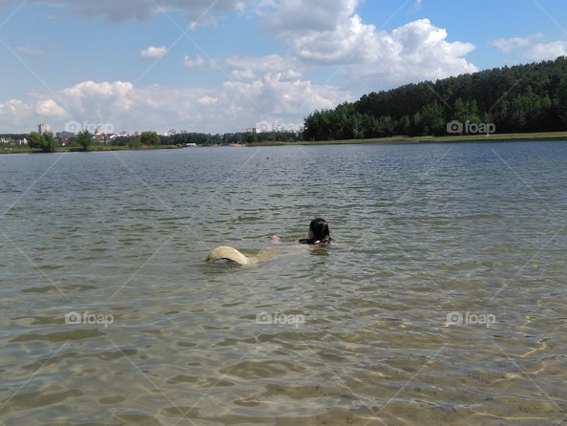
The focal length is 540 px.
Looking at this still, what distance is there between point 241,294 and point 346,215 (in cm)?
1461

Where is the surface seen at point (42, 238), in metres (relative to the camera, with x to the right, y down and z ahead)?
(-9.79, 1.03, 21.55)

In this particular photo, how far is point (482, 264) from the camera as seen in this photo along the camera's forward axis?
51.4ft

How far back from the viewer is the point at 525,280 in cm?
1383

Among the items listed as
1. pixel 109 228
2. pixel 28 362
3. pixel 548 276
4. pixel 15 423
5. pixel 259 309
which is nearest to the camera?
pixel 15 423

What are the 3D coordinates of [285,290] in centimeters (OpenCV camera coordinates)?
(4, 191, 1344)

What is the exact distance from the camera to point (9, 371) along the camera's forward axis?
8.60 metres

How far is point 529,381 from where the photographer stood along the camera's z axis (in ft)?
26.4

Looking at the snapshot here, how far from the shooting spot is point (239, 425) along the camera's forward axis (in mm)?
6881

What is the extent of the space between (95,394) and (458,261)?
37.4 feet

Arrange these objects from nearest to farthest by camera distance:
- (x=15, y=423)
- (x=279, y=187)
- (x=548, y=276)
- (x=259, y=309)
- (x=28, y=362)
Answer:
(x=15, y=423) < (x=28, y=362) < (x=259, y=309) < (x=548, y=276) < (x=279, y=187)

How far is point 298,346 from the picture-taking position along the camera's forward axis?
959 centimetres

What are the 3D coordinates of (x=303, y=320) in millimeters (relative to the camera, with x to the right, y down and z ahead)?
(382, 2157, 11014)

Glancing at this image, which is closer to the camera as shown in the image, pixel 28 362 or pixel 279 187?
pixel 28 362

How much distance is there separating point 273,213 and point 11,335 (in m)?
19.1

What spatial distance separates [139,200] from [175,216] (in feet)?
33.0

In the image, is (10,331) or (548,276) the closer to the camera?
(10,331)

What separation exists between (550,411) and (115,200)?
33709 mm

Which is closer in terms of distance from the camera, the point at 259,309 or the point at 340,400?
the point at 340,400

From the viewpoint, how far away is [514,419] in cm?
696

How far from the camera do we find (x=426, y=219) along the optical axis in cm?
2460

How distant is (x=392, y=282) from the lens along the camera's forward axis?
45.2ft

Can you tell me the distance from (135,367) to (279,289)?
5.34 m
